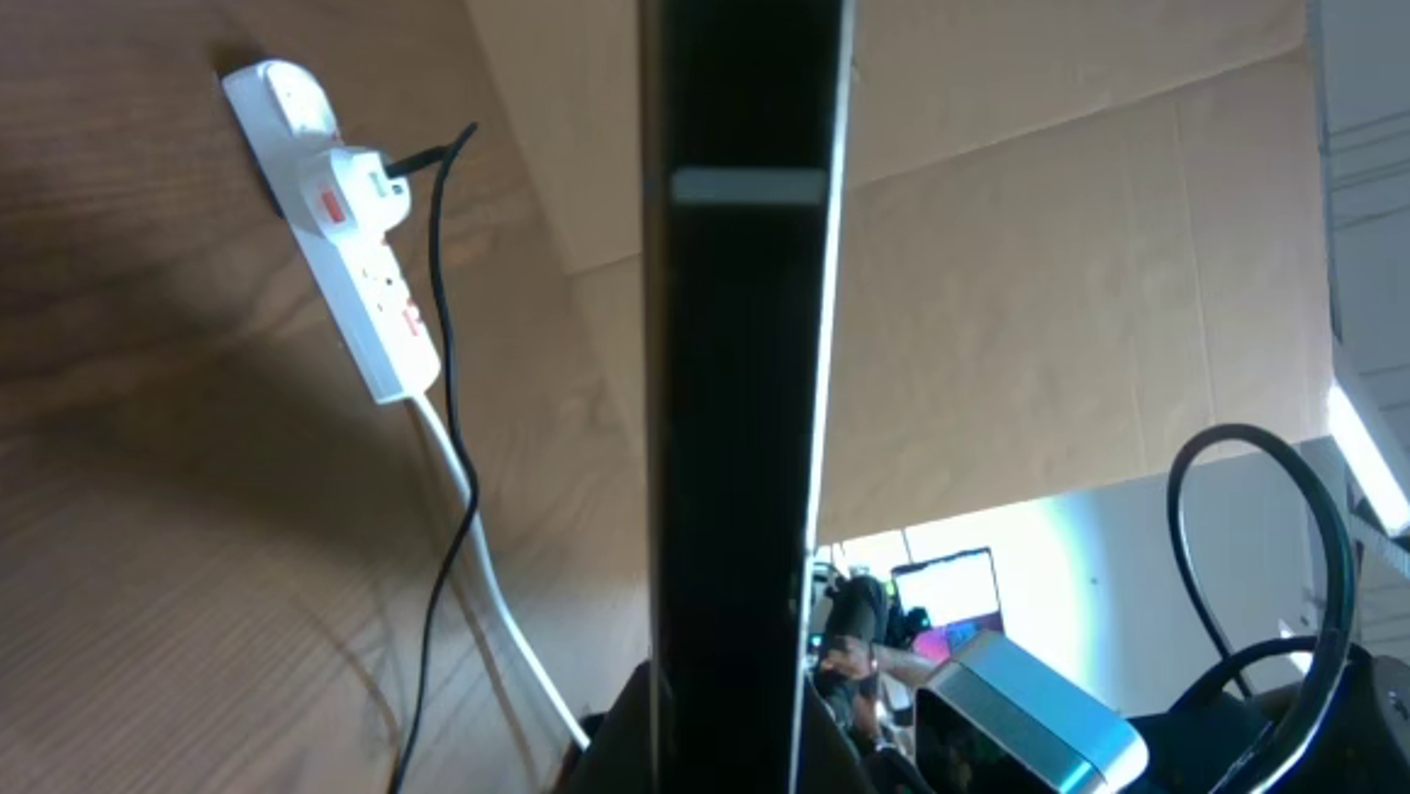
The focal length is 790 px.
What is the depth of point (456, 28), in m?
0.791
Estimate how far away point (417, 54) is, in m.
0.691
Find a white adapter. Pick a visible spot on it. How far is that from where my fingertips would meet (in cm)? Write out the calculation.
Where the fingertips would meet: at (714, 705), depth ~ 9.5 cm
White adapter: at (344, 203), depth ~ 44.5 cm
Forward = object depth - fingertip depth = 44.5 - 9.5 = 35.0 cm
Right of the fingertips ~ -21.3 cm
Down from the fingertips ~ -15.9 cm
Total distance = sqrt(forward**2 + right**2 + down**2) = sqrt(35.0**2 + (-21.3)**2 + (-15.9)**2) = 43.9 cm
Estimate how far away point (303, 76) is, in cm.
46.8
